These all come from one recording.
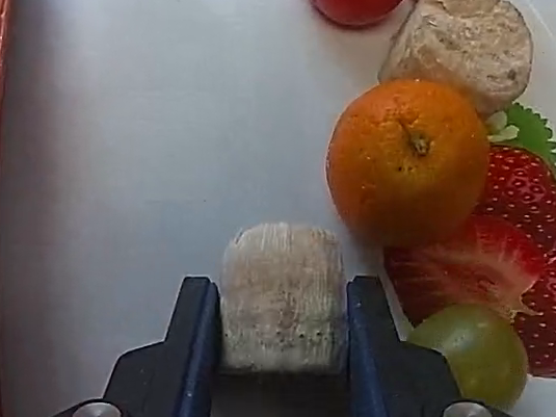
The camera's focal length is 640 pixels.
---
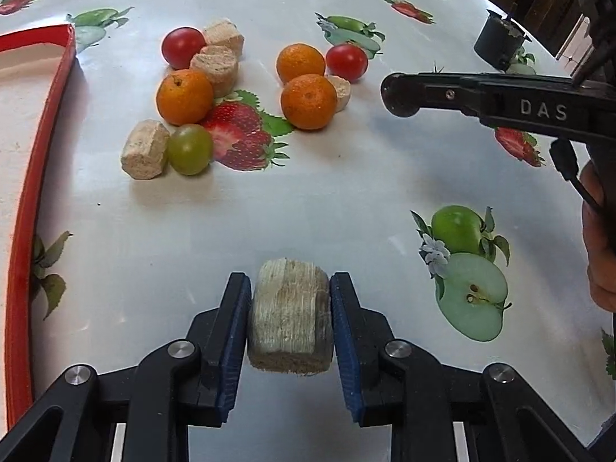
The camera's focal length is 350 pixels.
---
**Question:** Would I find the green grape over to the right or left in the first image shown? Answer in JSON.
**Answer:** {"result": "right"}

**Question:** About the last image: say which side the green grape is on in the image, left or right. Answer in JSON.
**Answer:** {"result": "left"}

